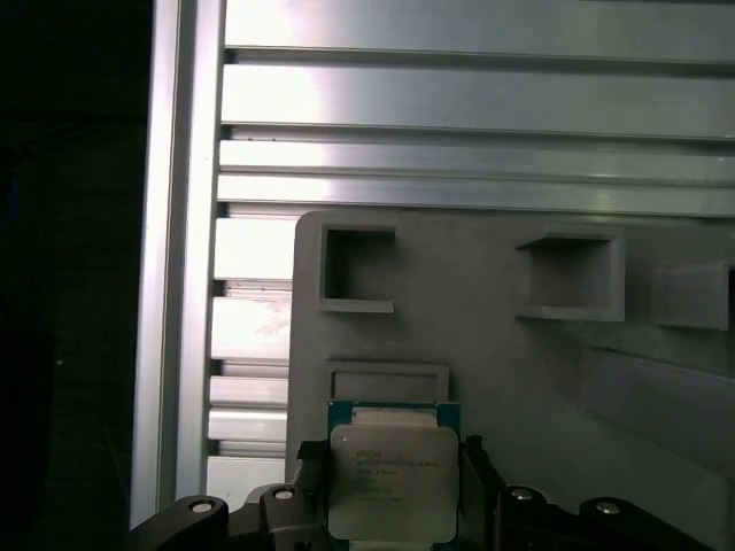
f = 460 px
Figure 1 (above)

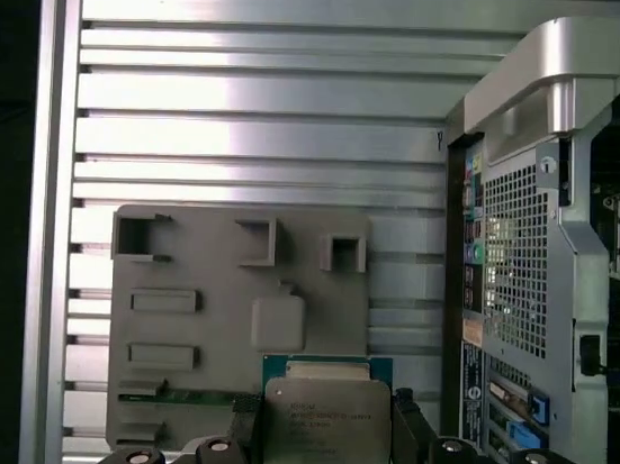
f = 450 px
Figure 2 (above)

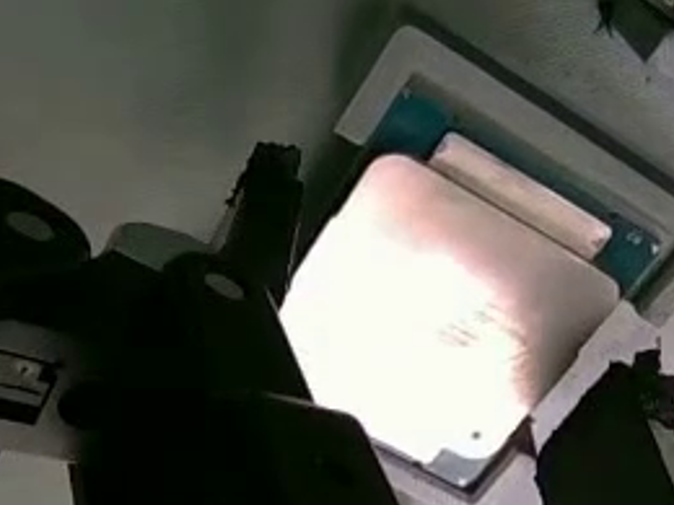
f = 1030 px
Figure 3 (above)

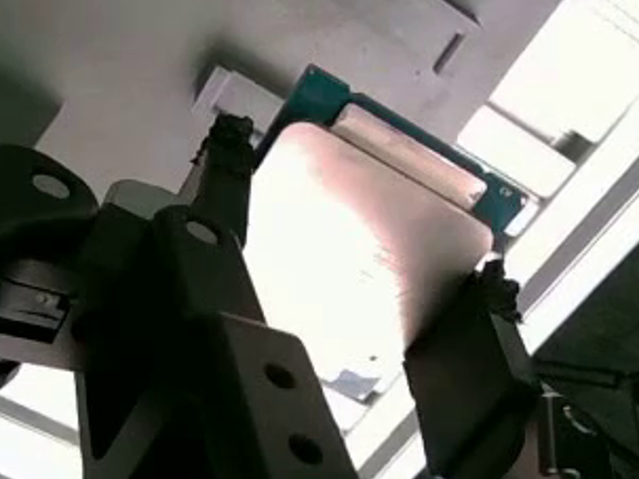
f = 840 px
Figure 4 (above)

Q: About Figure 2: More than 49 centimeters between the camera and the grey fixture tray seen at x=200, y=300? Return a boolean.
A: False
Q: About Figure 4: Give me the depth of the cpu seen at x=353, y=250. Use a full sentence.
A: Seen from the camera, the cpu seen at x=353, y=250 lies at a depth of 14.4 centimeters.
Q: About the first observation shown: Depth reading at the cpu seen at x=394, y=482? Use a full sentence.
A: From where the picture was taken, the cpu seen at x=394, y=482 is about 14.8 centimeters away.
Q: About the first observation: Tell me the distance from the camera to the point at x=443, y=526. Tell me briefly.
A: The point at x=443, y=526 sits 14.9 centimeters from the camera.
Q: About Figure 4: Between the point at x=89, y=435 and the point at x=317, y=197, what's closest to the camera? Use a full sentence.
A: Between the point at x=89, y=435 and the point at x=317, y=197, the one that comes first in depth is the point at x=89, y=435.
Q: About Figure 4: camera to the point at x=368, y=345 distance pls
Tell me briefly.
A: The point at x=368, y=345 is at a depth of 15.4 centimeters.
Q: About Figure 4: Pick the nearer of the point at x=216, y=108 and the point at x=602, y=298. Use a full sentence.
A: Looking at the point at x=216, y=108 and the point at x=602, y=298, the camera sits closer to the point at x=216, y=108.
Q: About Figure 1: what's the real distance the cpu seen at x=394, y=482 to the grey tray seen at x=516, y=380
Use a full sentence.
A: The direct distance between the cpu seen at x=394, y=482 and the grey tray seen at x=516, y=380 works out to 9.8 centimeters.
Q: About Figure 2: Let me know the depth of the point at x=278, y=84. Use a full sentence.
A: The point at x=278, y=84 lies at roughly 39.4 centimeters from the camera.
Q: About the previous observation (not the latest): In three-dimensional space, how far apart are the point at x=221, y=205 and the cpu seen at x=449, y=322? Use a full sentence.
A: The actual distance between the point at x=221, y=205 and the cpu seen at x=449, y=322 is close to 4.0 centimeters.
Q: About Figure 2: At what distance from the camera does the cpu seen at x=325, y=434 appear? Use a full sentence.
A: The estimated depth of the cpu seen at x=325, y=434 from the camera is 14.8 centimeters.
